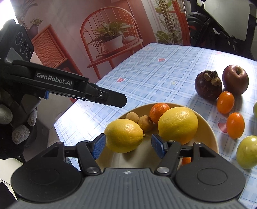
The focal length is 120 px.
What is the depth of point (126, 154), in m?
0.198
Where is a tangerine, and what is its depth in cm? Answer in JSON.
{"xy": [158, 111], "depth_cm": 19.4}
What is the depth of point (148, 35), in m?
0.822
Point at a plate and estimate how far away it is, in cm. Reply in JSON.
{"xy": [207, 128], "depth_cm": 14.8}
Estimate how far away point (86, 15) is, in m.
0.601
